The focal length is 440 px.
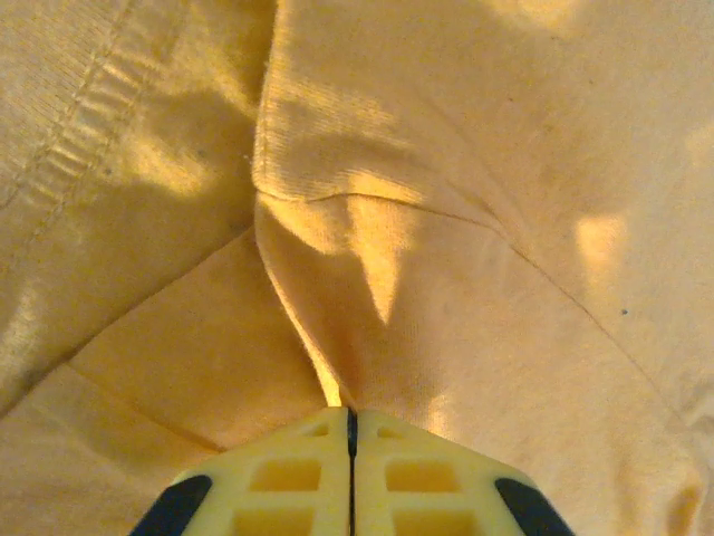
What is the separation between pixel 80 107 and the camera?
0.256ft

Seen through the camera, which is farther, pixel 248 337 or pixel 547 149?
pixel 547 149

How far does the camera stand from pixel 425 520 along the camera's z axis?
2.30 inches

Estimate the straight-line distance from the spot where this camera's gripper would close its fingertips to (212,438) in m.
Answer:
0.031

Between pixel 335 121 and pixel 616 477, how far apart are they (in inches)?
6.65

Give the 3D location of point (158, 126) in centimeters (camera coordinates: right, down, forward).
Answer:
(-3.6, -2.8, 8.3)

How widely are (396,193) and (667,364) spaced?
0.136 metres

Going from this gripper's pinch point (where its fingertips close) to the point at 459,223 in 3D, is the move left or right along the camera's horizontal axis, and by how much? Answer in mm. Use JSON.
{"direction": "right", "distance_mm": 24}

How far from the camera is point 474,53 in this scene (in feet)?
0.326

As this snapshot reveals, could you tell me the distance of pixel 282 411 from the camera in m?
0.098

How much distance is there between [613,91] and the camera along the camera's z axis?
120mm

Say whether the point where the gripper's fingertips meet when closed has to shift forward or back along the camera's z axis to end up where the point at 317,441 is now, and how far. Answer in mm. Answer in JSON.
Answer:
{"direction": "back", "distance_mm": 19}

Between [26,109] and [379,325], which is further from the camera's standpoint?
[379,325]

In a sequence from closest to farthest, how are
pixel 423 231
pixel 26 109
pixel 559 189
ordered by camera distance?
pixel 26 109 → pixel 423 231 → pixel 559 189

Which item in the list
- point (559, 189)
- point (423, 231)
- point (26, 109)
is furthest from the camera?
point (559, 189)

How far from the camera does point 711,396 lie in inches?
6.96

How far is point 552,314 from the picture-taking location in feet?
0.419

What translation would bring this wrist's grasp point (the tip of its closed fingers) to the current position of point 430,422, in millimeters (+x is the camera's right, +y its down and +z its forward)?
(20, 4, 17)

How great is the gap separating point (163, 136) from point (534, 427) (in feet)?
0.424

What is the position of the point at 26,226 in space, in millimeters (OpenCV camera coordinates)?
(-59, -8, 80)

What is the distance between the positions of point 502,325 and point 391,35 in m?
0.076

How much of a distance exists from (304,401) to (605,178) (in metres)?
0.104

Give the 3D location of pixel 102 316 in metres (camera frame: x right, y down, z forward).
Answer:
(-0.050, 0.009, 0.087)

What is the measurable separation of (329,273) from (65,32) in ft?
0.209

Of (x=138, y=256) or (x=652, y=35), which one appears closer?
(x=138, y=256)

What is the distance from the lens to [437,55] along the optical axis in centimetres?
9.6

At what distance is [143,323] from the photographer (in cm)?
8.7
